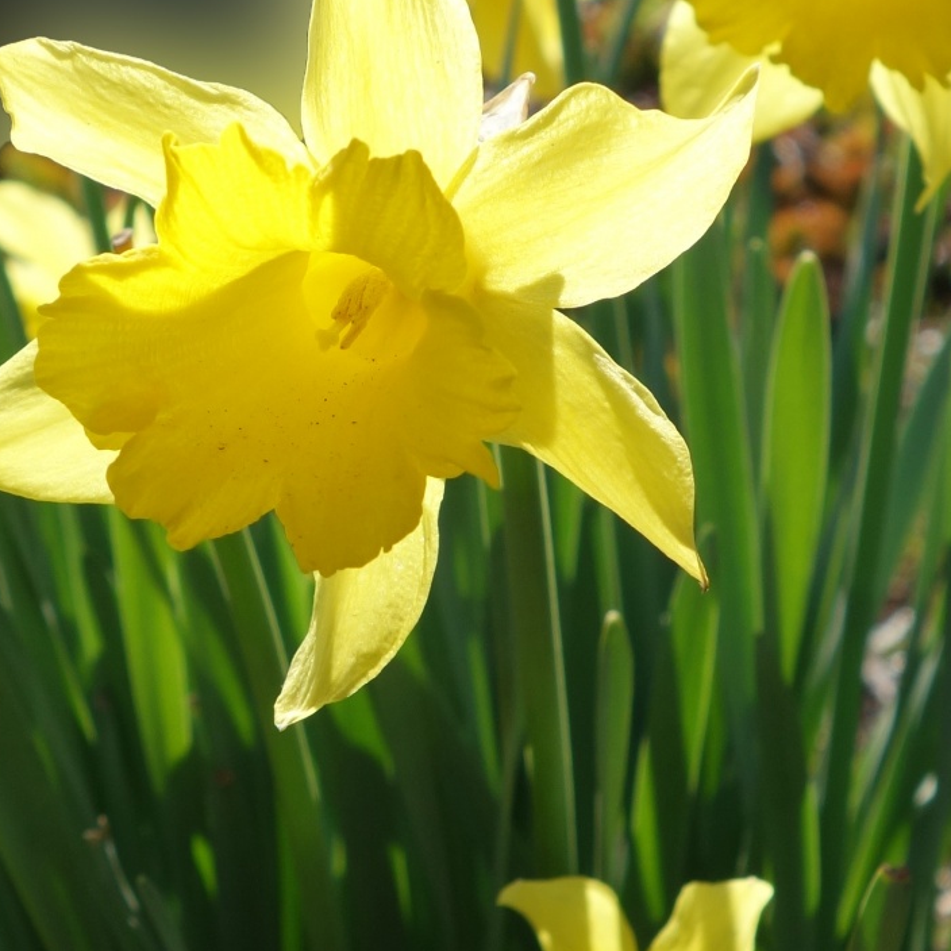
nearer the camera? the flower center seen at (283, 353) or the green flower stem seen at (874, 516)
flower center

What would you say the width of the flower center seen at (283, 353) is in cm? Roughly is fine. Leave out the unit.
5

